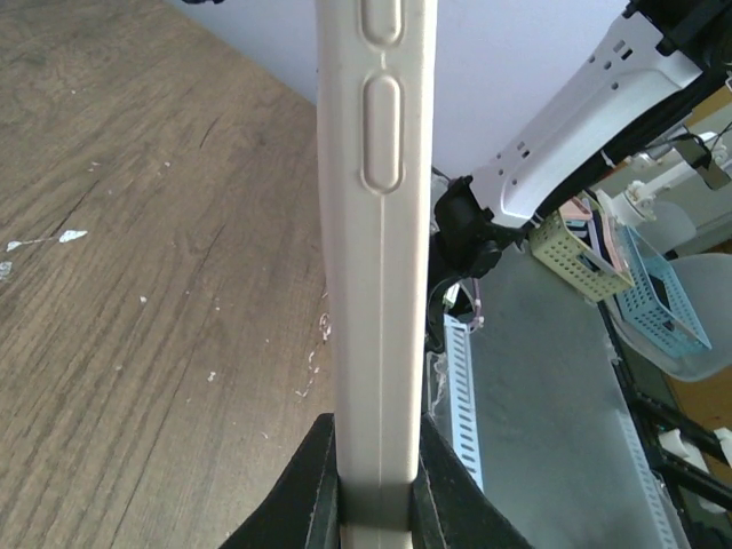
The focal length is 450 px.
Let me know the depth of the spot at x=293, y=142. Say it as you would aloud.
twenty-three inches
At what distance from the camera does the spot at x=175, y=69 appear? Say it as you would aloud.
twenty inches
How far off is the spot at x=31, y=183 from whoever took this picture? Say it as you would aloud.
thirteen inches
Depth of the spot at x=66, y=429 from the viewer? Say it as you would aloud.
ten inches
Could you tell me how far apart the spot at x=134, y=414 and the spot at x=235, y=304 really are? Say it as you would aloud.
five inches
distance camera the spot at x=235, y=304
Say it as you would aloud.
fifteen inches
In this picture, how far from the camera is the spot at x=257, y=400? Say it as you would aloud.
fourteen inches
At what distance from the camera does the spot at x=134, y=414 appear? Say it as you would aloud.
eleven inches
